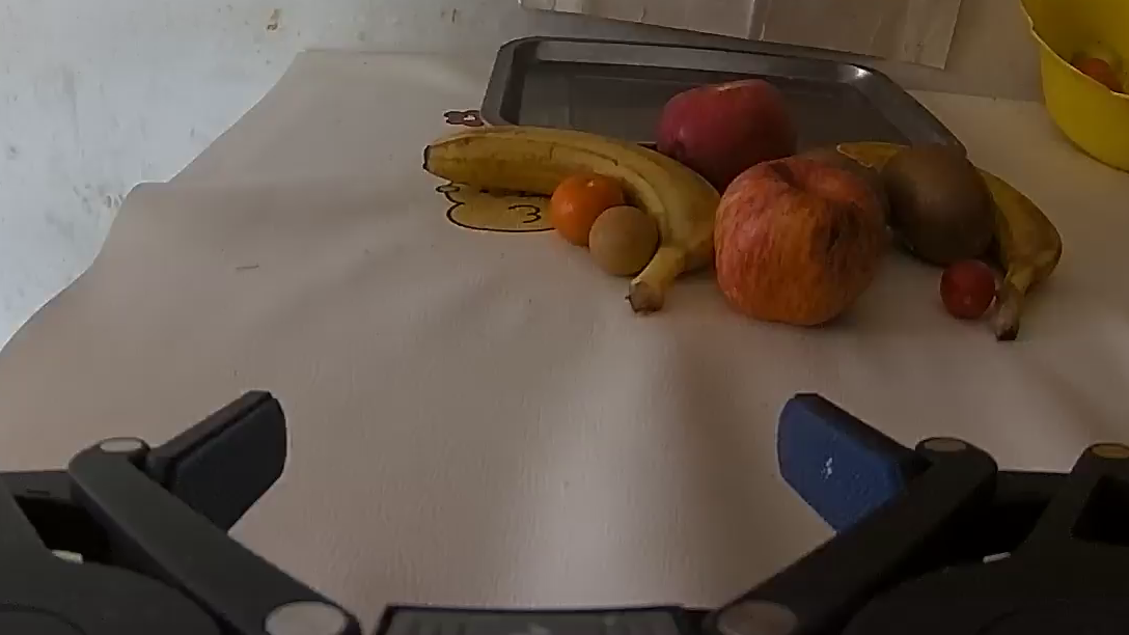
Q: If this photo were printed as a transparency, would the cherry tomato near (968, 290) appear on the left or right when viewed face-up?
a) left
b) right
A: b) right
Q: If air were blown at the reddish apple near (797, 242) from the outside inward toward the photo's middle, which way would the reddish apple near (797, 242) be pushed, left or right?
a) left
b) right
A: a) left
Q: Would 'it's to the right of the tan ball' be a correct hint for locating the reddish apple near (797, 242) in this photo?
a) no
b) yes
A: b) yes
